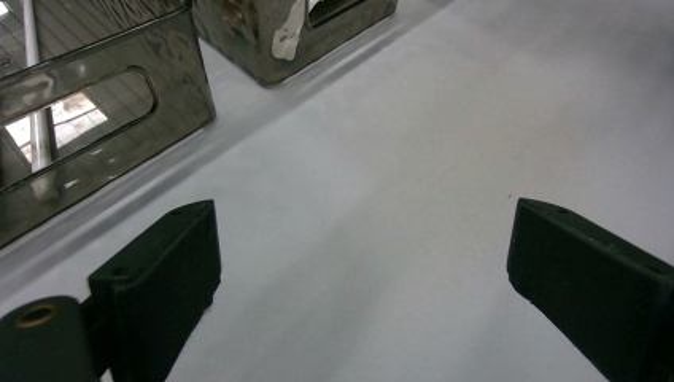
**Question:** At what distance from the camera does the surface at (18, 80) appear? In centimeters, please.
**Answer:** 12.5

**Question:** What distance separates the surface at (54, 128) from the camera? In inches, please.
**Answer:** 8.0

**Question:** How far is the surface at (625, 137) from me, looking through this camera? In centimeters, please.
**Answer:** 24.9

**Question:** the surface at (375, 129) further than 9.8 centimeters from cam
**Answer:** Yes

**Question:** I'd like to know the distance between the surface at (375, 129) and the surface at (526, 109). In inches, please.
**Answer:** 4.7

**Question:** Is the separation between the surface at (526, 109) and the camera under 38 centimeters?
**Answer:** Yes

